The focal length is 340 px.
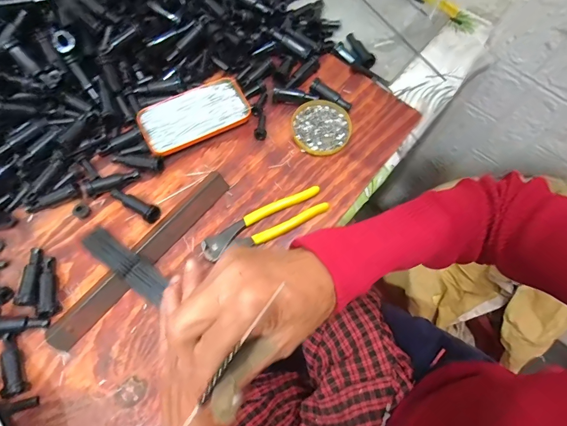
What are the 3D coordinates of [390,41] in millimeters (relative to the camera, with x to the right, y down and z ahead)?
(175, -281, 564)

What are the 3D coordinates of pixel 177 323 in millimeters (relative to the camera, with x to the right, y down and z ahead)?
(-68, 71, 216)

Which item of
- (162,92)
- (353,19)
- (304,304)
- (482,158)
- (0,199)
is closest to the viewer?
(304,304)

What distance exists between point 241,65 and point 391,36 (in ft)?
0.835

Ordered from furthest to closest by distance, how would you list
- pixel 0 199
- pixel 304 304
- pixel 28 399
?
pixel 0 199 → pixel 28 399 → pixel 304 304

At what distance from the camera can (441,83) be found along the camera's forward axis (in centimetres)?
55.6

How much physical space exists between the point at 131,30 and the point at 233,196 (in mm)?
268

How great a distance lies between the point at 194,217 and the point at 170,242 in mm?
43

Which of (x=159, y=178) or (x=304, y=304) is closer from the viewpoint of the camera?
(x=304, y=304)

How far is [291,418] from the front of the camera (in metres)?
0.532

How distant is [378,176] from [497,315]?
475 millimetres

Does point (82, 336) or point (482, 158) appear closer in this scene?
point (82, 336)

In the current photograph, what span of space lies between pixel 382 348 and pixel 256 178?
11.96 inches

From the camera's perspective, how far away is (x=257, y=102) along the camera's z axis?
48.4 cm

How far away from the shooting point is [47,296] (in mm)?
382

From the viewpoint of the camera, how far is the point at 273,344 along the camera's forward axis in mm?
224

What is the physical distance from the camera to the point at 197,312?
21.5cm

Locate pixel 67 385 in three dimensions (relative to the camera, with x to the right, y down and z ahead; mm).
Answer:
(-232, 185, 360)

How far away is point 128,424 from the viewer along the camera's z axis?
1.162 feet

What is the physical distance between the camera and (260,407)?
1.815ft

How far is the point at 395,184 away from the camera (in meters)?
1.042

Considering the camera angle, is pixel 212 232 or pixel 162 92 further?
pixel 162 92

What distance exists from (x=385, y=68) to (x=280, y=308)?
0.472m
